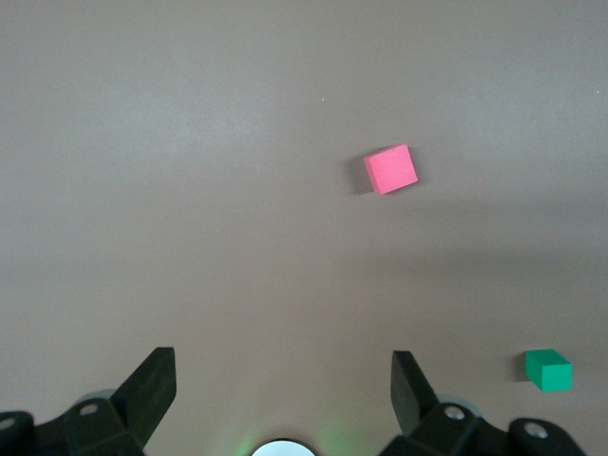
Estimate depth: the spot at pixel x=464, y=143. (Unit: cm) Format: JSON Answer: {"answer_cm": 59.8}
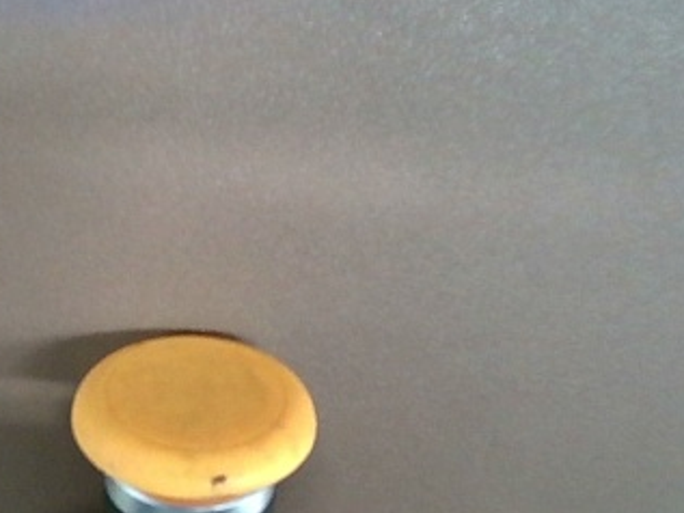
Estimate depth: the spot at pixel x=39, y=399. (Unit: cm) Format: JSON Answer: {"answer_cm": 14.2}
